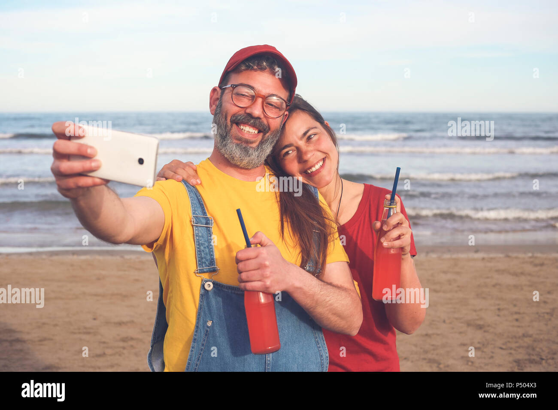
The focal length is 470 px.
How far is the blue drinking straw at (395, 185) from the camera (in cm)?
240.0
